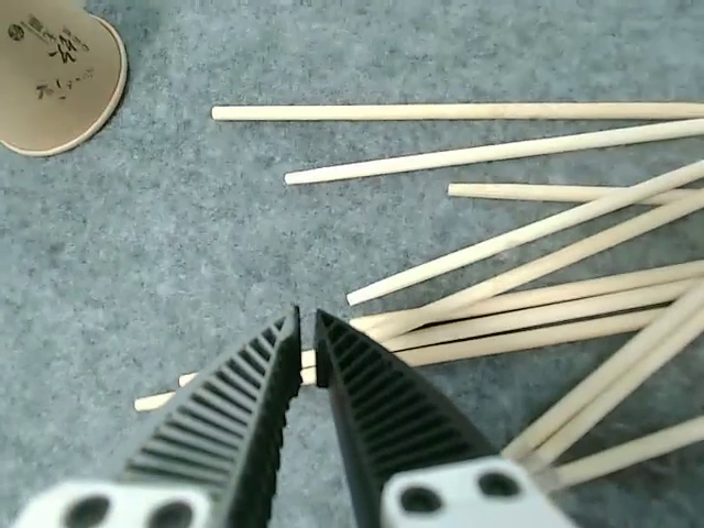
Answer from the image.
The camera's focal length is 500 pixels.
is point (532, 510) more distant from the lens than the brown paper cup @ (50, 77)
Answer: No.
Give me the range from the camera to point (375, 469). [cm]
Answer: 8.1 cm.
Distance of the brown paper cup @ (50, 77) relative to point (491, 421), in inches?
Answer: 7.8 in.
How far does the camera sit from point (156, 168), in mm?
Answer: 196 mm.
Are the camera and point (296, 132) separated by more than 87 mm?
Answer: Yes.
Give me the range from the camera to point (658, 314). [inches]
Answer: 5.8 in.
